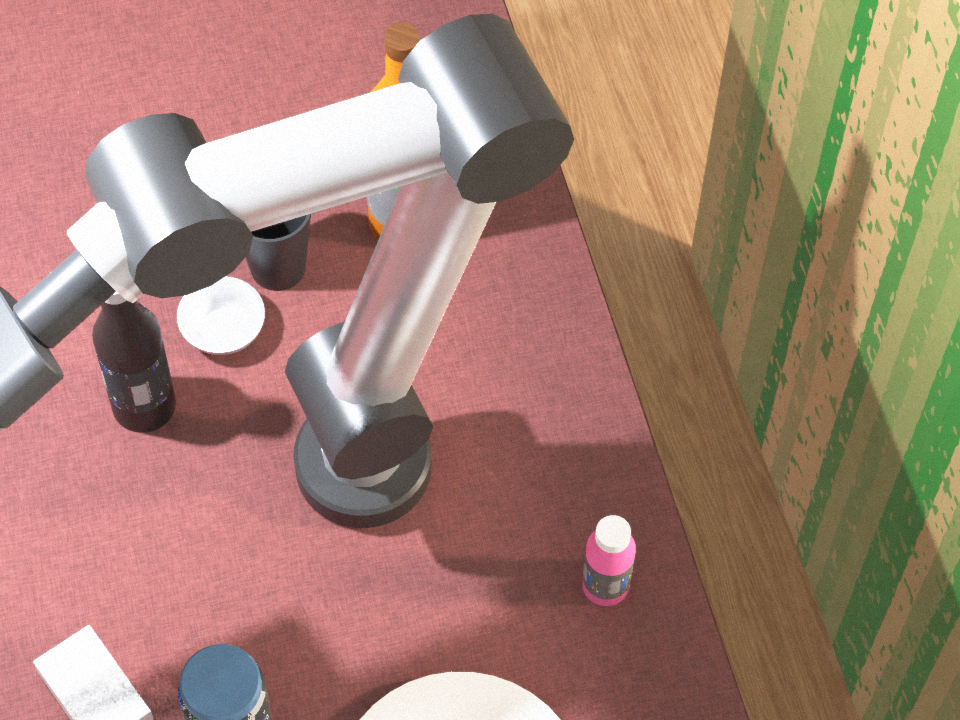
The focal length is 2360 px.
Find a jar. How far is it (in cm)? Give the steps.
Position in the image: (223, 686)
Edges: (179, 682), (264, 682)
Size in pixels = 264 − 179 = 85 px
Physical size ≈ 7.0 cm
Depth = focal length × physical size ÷ size in pixels = 2360 × 7.0 ÷ 85 = 194.4 cm
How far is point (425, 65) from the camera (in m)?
1.737
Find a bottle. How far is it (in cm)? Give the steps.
Position in the image: (134, 365)
Edges: (101, 369), (165, 353)
Size in pixels = √((165 − 101)² + (369 − 353)²) = 66 px
Physical size ≈ 5.8 cm
Depth = focal length × physical size ÷ size in pixels = 2360 × 5.8 ÷ 66 = 207.4 cm
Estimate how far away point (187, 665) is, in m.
1.955
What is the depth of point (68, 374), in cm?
222.6
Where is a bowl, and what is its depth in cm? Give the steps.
Position in the image: (221, 316)
Edges: (184, 336), (261, 300)
Size in pixels = √((261 − 184)² + (336 − 300)²) = 85 px
Physical size ≈ 8.0 cm
Depth = focal length × physical size ÷ size in pixels = 2360 × 8.0 ÷ 85 = 222.1 cm
